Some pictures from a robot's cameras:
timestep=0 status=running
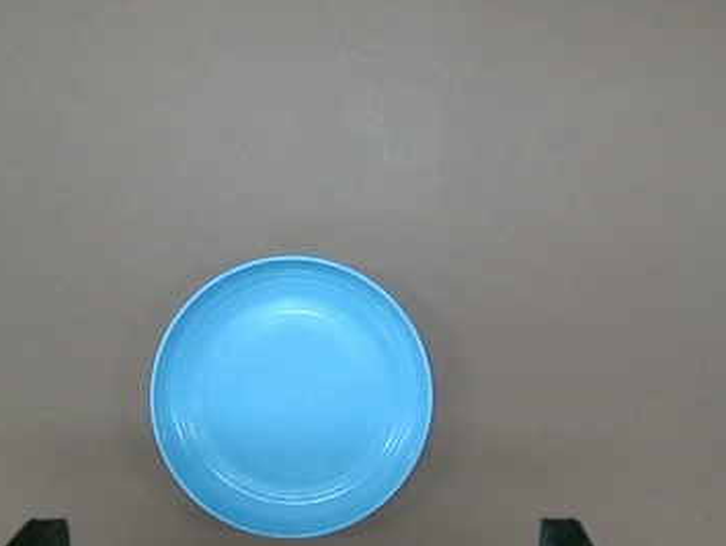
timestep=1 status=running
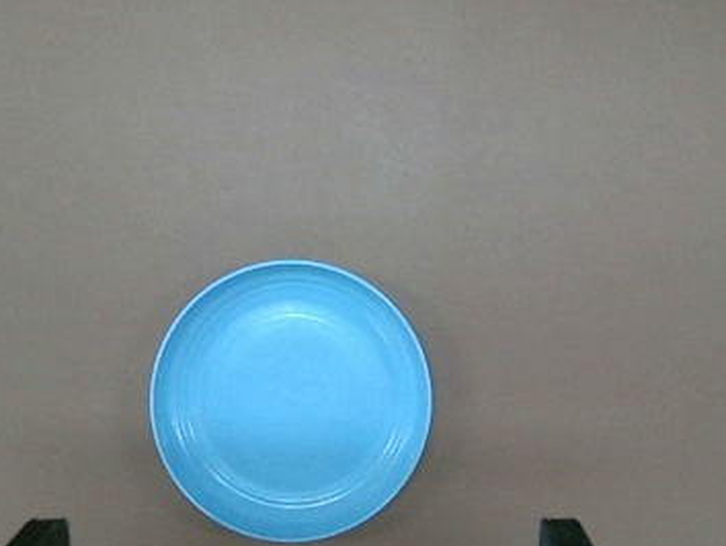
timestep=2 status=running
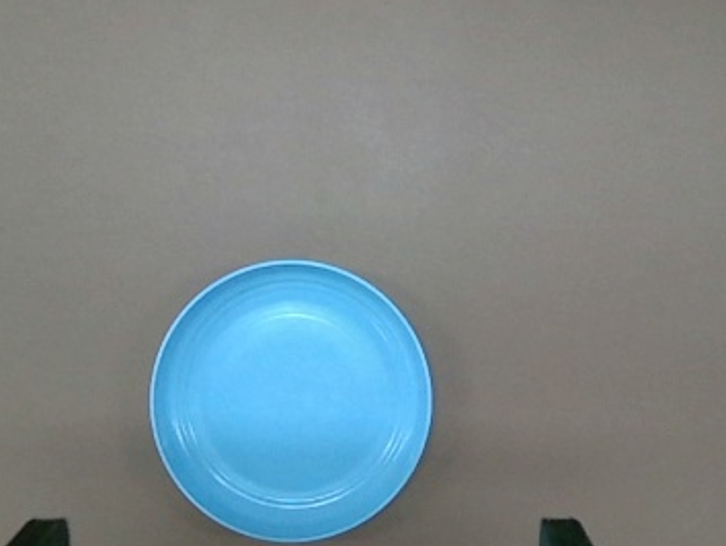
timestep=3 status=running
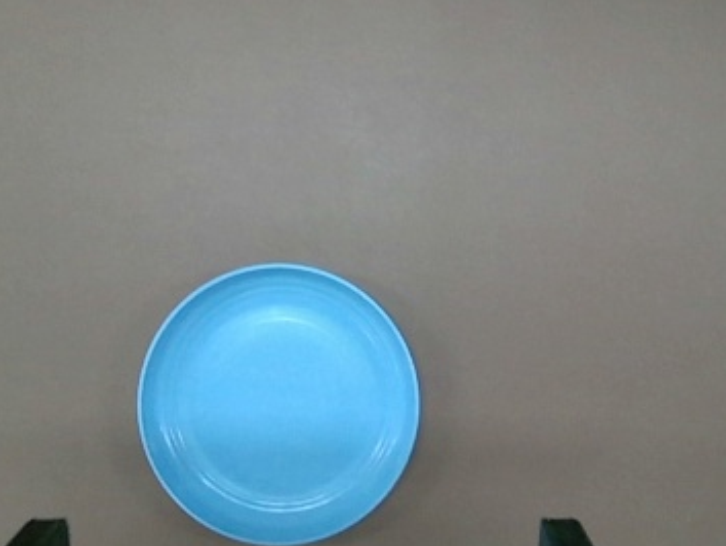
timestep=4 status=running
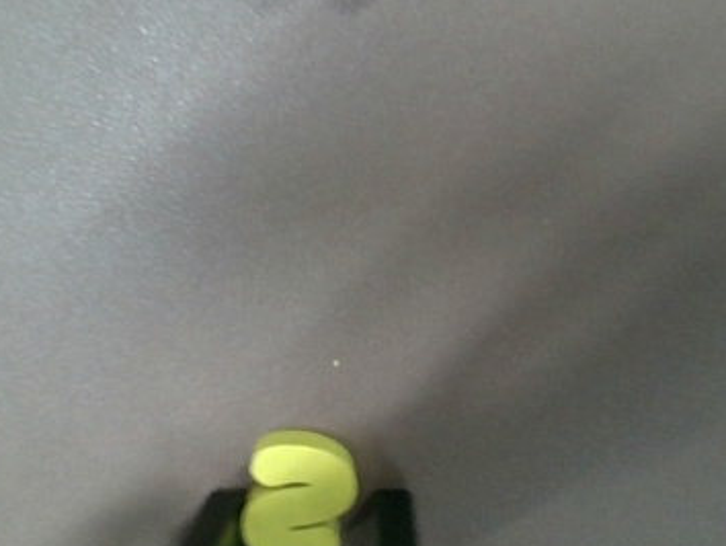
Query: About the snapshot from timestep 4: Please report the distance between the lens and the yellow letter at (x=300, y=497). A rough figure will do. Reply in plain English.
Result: The yellow letter at (x=300, y=497) sits about 0.15 m away.
